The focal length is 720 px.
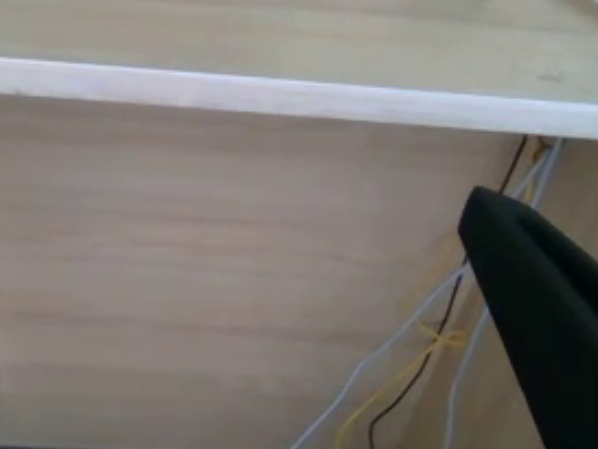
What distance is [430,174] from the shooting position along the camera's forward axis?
980mm

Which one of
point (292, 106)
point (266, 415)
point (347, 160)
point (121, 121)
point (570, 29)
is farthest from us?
point (266, 415)

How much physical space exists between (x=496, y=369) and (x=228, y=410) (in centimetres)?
42.7

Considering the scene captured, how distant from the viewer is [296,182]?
0.95 m

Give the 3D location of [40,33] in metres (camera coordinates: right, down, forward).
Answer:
(-0.132, -0.099, 0.352)

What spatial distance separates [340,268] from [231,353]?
0.23 m

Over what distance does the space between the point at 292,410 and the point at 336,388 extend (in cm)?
8.7

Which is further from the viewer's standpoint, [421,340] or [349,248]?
[421,340]

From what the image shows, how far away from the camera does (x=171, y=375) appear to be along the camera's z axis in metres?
1.14

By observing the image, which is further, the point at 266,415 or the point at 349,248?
the point at 266,415

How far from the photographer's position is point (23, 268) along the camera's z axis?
0.95 meters

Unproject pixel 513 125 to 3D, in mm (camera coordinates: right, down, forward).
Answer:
(106, -50, 399)

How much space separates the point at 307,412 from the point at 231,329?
0.24m

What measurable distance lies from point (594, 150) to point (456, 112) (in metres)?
0.57

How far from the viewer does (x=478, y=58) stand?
0.43 m

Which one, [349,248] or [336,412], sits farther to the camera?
[336,412]

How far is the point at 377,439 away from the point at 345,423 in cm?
7.3

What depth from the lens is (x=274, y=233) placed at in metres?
0.99

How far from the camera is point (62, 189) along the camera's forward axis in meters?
0.89

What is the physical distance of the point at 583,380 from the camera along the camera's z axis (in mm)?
107

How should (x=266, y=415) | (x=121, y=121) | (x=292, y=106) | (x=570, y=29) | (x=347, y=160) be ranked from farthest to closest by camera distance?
(x=266, y=415) > (x=347, y=160) > (x=121, y=121) > (x=570, y=29) > (x=292, y=106)

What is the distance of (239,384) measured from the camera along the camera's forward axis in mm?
1169

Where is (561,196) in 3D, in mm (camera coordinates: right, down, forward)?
(305, -33, 945)
